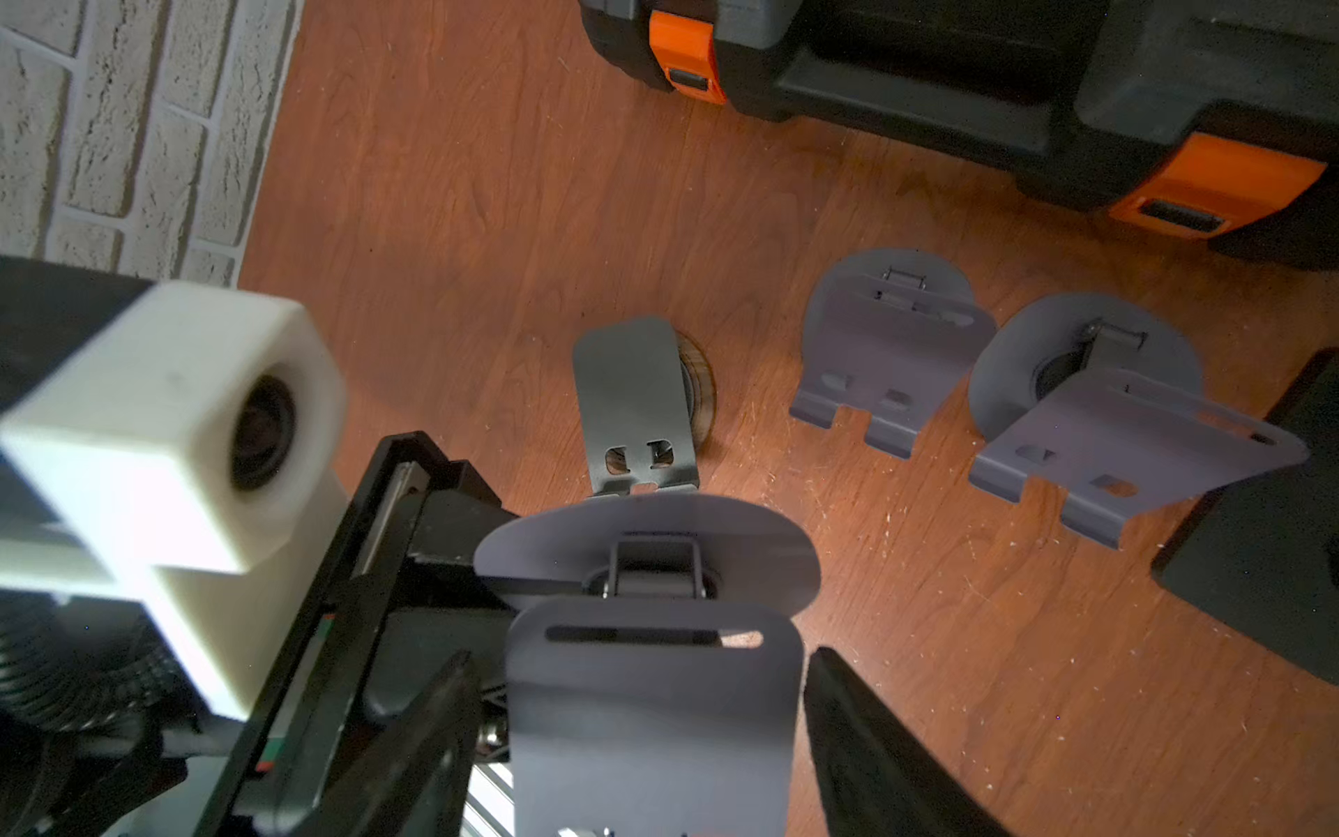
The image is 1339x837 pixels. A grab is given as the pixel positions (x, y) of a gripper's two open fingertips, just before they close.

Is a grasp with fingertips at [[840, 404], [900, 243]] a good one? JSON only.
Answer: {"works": true}

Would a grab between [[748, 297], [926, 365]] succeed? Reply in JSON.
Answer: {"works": false, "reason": "slips"}

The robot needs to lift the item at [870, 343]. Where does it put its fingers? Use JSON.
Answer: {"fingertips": [[800, 308], [997, 376]]}

